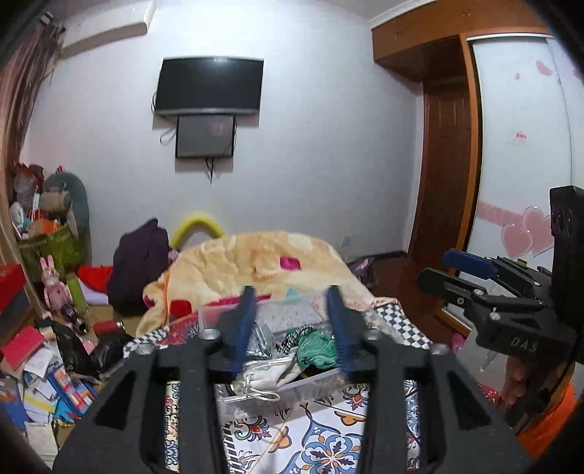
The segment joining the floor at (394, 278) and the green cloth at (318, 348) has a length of 2.0 metres.
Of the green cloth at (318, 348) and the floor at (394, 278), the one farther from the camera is the floor.
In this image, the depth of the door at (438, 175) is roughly 1.8 metres.
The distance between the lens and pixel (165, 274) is 0.7 metres.
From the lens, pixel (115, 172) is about 1.2 metres away.
